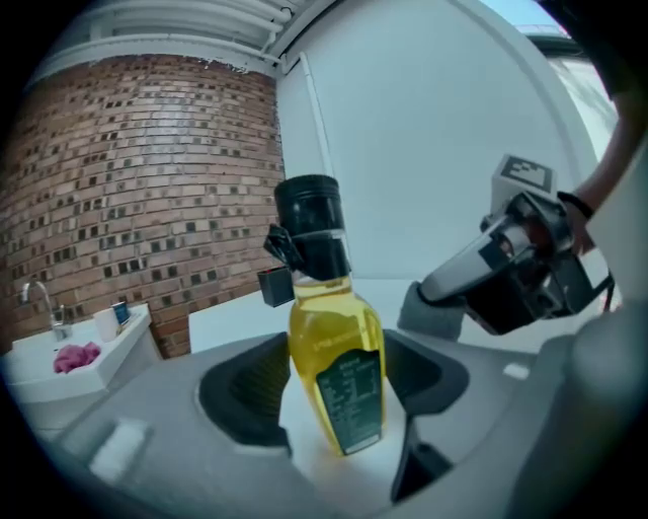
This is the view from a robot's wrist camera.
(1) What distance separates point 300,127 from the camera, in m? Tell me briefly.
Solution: In camera coordinates, point 300,127 has a depth of 0.747 m.
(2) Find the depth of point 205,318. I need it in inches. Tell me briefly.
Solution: From where the picture was taken, point 205,318 is about 16.6 in away.
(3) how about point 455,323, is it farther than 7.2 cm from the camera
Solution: yes
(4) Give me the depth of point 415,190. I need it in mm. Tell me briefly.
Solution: Point 415,190 is at a depth of 458 mm.
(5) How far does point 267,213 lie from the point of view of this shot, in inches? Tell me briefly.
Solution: Point 267,213 lies at roughly 32.7 in from the camera.
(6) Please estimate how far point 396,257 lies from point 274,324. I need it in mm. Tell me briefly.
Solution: As the crow flies, point 396,257 to point 274,324 is 466 mm.
